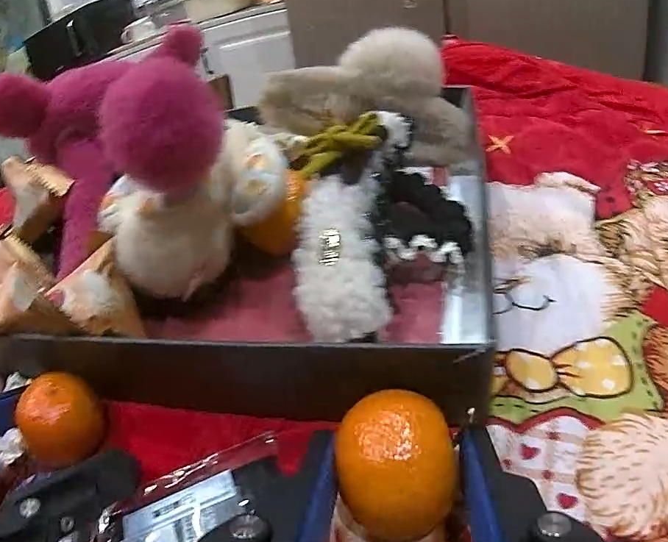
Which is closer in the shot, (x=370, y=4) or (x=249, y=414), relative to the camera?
(x=249, y=414)

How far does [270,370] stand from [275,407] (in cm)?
2.1

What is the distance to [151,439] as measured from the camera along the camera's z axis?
5.98 inches

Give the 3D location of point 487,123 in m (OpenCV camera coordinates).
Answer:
(0.104, -0.106, 0.295)

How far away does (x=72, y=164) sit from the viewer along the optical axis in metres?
0.201

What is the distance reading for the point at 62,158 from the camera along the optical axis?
0.669ft

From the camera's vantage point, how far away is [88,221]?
18.5 centimetres

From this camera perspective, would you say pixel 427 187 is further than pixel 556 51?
No

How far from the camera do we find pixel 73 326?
0.149m

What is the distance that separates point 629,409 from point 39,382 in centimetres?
22.0

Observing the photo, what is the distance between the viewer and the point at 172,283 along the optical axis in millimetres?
171

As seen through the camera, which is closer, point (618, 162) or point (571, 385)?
point (571, 385)

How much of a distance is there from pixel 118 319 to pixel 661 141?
0.328m

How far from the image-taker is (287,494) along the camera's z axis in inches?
3.47

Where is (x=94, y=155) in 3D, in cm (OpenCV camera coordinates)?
(-12.4, -6.1, 20.4)

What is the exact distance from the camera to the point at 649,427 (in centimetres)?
11.1

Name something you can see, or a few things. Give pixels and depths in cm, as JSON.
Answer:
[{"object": "tray", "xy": [236, 360], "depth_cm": 13.1}]

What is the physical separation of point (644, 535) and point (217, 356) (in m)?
0.136
